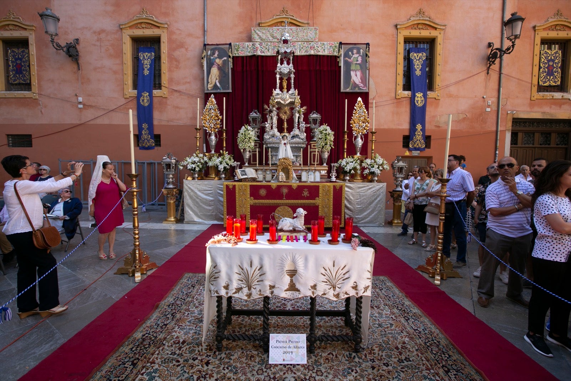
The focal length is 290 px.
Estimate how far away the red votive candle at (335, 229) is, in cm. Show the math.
Opposite edges: (336, 219), (334, 242)
Real size ≈ 20.6 cm
Apparent size = √((336 − 334)² + (242 − 219)²) = 23 px
Distance = focal length × real size / apparent size = 290 × 20.6 / 23 = 259.7 cm
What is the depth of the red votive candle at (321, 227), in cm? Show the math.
Opposite edges: (321, 215), (321, 236)
Real size ≈ 20.3 cm
Apparent size = 236 − 215 = 21 px
Distance = focal length × real size / apparent size = 290 × 20.3 / 21 = 280.3 cm
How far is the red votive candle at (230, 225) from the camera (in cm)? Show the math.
Opposite edges: (230, 215), (229, 235)
Real size ≈ 18.1 cm
Apparent size = √((230 − 229)² + (235 − 215)²) = 20 px
Distance = focal length × real size / apparent size = 290 × 18.1 / 20 = 262.4 cm
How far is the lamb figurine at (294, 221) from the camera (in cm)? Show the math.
Opposite edges: (277, 228), (305, 228)
Real size ≈ 29.7 cm
Apparent size = 305 − 277 = 28 px
Distance = focal length × real size / apparent size = 290 × 29.7 / 28 = 307.6 cm
